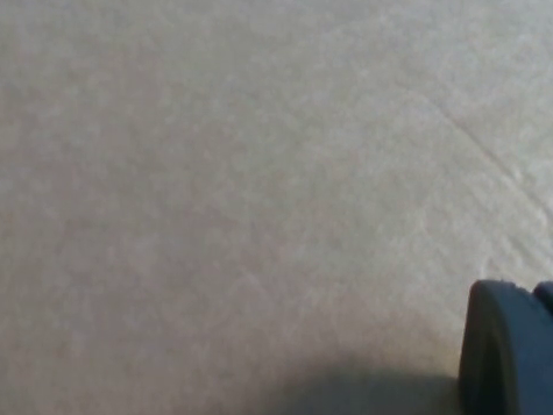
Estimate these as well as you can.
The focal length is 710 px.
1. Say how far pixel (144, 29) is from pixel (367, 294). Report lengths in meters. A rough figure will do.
0.06 m
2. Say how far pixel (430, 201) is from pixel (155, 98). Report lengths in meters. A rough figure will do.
0.05 m
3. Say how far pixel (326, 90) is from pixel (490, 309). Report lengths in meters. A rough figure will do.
0.05 m
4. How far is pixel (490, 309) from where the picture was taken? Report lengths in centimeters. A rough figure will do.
10 cm
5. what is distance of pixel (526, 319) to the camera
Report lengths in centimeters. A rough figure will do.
9 cm
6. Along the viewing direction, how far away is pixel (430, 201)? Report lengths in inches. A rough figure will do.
4 in
